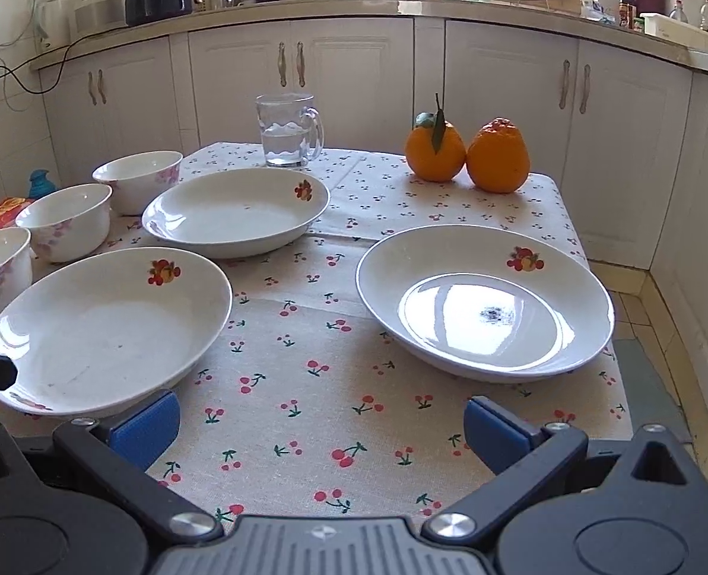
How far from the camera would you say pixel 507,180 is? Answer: Pixel 507,180 sits about 501 millimeters away.
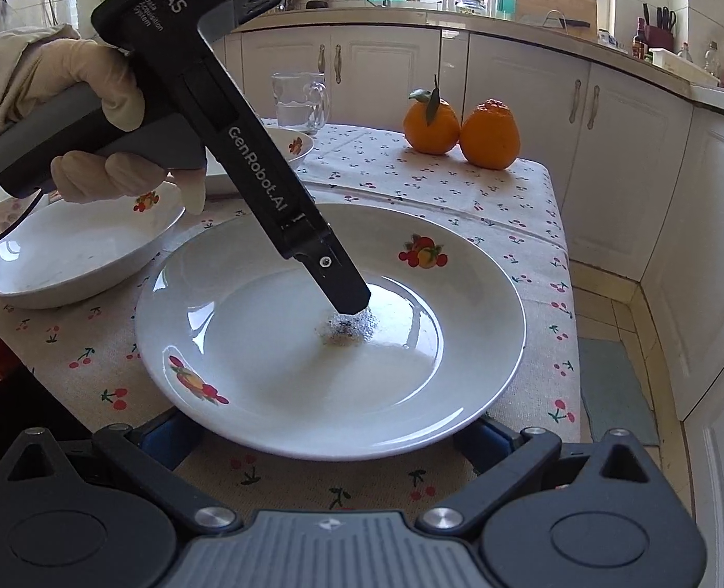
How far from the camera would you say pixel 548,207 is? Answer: Pixel 548,207 sits about 379 millimeters away.
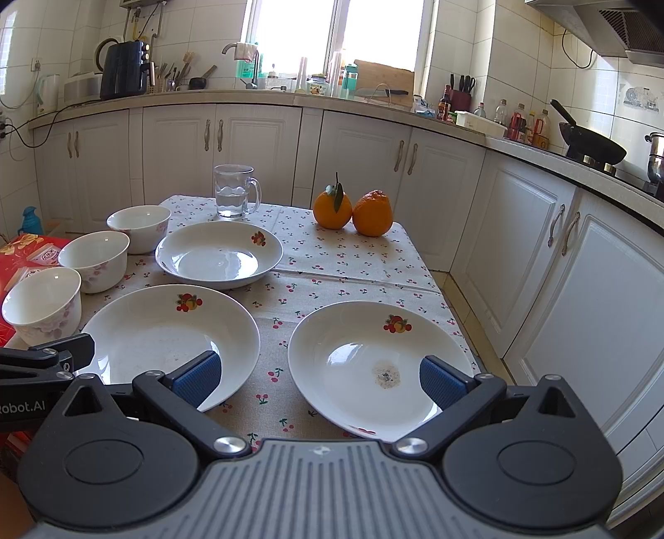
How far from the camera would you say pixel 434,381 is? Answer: Pixel 434,381 sits about 114 millimeters away.
